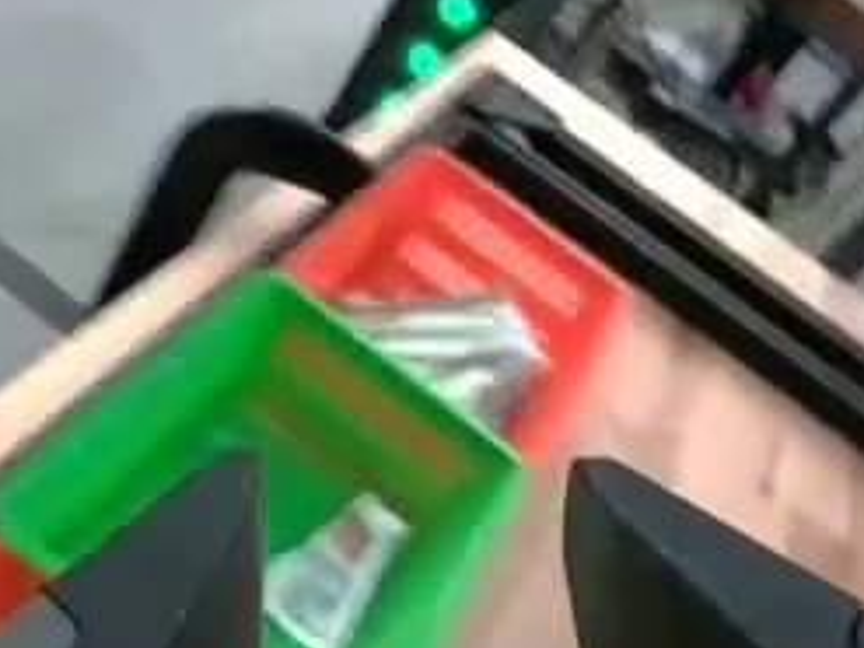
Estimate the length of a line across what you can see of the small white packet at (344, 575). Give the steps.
Physical size: about 3.0 cm
Edges: (296, 551), (374, 591)
Apparent size = sqrt((374 - 296)^2 + (591 - 551)^2) = 88 px
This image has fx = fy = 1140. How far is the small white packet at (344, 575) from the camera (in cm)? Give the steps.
Depth = focal length * physical size / apparent size = 1140 * 3.0 / 88 = 38.9 cm
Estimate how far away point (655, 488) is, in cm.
9.7
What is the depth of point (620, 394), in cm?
54.6
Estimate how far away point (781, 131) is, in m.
2.682
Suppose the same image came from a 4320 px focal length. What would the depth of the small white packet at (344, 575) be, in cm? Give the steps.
Depth = focal length * physical size / apparent size = 4320 * 3.0 / 88 = 147.3 cm
